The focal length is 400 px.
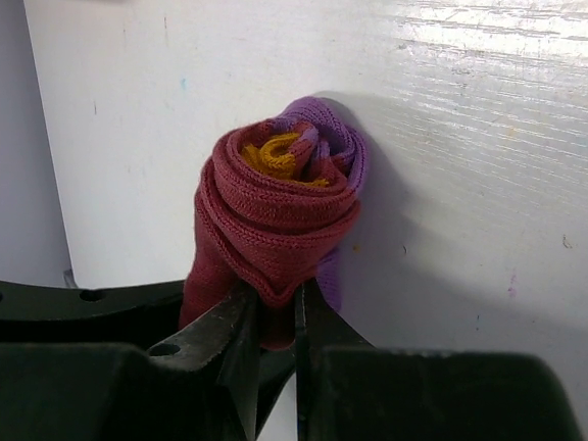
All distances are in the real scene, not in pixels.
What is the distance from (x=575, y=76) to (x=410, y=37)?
45mm

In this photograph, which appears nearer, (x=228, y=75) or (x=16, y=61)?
(x=228, y=75)

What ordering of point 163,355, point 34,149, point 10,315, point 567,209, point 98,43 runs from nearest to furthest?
point 163,355
point 567,209
point 10,315
point 98,43
point 34,149

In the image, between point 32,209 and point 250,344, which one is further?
point 32,209

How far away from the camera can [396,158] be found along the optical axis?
0.131 m

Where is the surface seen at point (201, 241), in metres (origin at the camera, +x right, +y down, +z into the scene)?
(-0.030, 0.007, 0.131)

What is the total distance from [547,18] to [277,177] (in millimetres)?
77

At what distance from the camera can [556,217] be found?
0.099 metres

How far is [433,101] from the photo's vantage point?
0.384ft

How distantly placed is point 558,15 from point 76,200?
0.519 m

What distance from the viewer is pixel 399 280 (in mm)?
141

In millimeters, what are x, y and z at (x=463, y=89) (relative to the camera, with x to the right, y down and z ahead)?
(46, -36, 109)

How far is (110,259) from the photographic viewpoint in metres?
0.430

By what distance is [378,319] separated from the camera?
0.502ft

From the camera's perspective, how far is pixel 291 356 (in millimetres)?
153

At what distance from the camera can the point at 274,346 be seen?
130 mm

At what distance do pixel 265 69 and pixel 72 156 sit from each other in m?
0.372

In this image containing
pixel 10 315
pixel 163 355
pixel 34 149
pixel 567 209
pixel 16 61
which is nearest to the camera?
pixel 163 355

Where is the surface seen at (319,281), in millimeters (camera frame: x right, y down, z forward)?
(8, 20, 135)

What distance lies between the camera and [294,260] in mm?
118

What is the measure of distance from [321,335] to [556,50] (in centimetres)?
8.4

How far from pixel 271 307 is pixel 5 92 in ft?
1.888

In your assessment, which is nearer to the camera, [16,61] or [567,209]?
[567,209]
